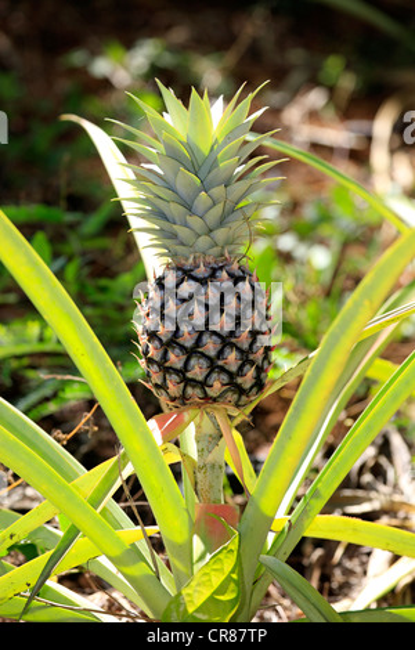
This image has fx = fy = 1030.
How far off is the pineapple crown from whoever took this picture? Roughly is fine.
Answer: 864 mm
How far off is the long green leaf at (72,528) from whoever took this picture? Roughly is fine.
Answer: 771 mm
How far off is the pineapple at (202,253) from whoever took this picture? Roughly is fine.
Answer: 866 mm
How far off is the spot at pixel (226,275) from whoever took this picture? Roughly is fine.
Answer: 842 mm
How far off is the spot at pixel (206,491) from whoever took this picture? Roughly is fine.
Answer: 872 mm
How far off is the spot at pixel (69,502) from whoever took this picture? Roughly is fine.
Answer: 753 mm
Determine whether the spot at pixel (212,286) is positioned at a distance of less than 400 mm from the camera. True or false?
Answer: false
